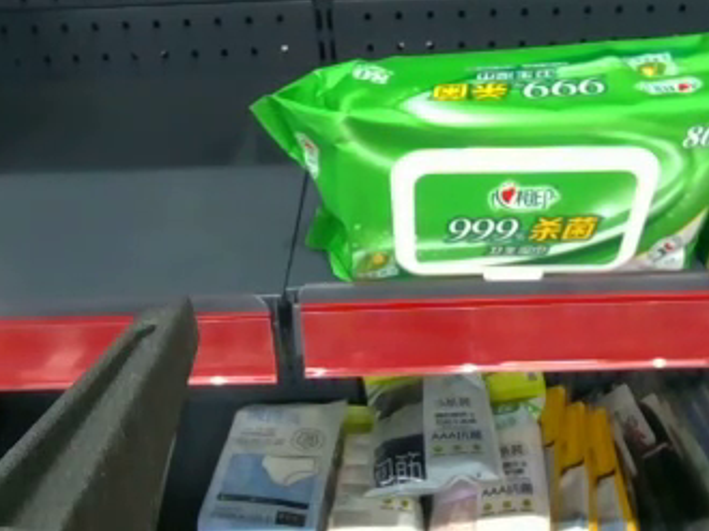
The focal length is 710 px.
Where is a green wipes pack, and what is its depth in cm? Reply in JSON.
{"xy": [510, 164], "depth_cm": 31.5}
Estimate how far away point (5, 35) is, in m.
0.560
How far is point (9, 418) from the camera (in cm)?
82.3
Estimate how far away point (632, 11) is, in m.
0.570
